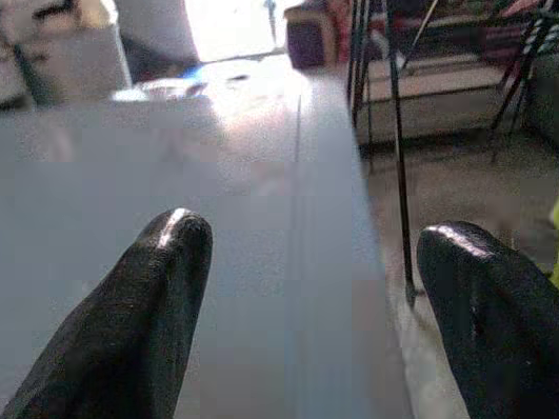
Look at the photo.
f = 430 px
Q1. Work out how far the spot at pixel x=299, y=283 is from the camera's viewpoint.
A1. 6.4 inches

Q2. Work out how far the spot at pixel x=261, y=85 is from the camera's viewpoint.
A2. 14.5 inches

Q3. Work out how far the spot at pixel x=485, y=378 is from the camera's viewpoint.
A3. 2.9 inches

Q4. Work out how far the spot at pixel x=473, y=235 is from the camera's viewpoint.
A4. 3.3 inches

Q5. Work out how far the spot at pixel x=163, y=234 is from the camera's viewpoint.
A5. 3.4 inches

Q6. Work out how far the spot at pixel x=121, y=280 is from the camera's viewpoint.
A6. 2.7 inches

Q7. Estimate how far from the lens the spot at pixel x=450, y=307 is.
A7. 3.5 inches

